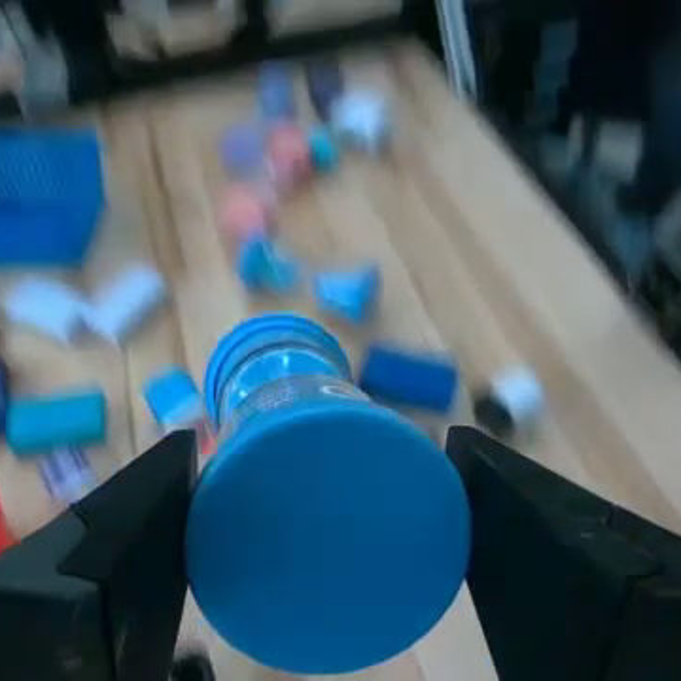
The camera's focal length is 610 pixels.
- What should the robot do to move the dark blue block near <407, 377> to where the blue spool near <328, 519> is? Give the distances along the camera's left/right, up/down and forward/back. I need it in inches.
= 3.2 to the left, 0.2 down and 12.3 back
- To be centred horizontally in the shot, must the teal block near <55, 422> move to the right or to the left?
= right
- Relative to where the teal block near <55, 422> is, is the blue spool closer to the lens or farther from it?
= closer
